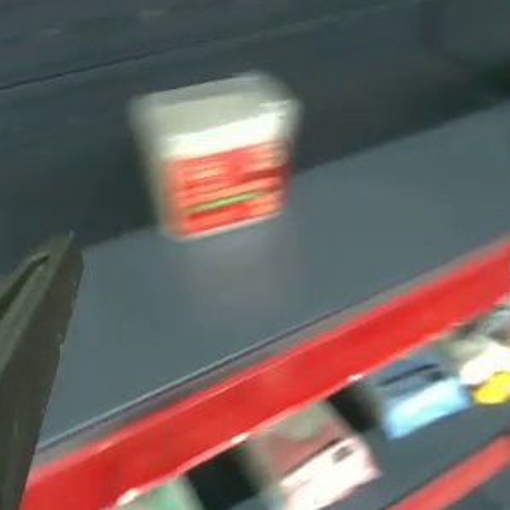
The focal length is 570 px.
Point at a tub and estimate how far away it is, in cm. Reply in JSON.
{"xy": [217, 157], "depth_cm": 35.6}
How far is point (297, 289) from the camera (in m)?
0.362
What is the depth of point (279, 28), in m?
0.558
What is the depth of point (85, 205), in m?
0.432
